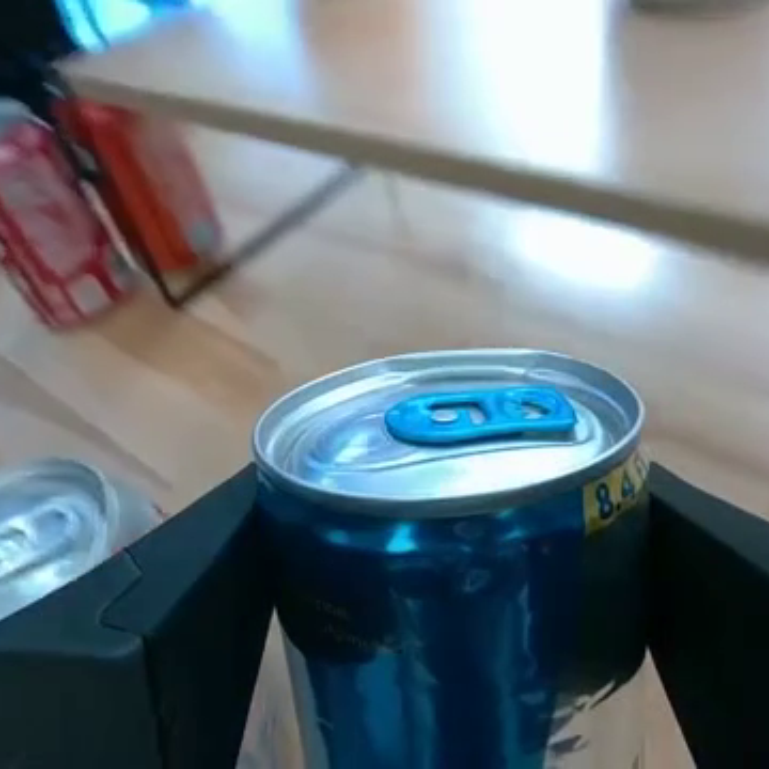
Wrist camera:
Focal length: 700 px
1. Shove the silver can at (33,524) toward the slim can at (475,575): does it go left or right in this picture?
right
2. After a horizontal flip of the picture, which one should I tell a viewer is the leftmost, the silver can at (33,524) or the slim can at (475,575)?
the slim can
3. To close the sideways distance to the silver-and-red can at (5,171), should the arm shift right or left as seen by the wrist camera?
left
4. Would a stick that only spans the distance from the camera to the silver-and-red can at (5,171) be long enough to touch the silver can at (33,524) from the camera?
yes
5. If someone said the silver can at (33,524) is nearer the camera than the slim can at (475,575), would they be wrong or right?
wrong
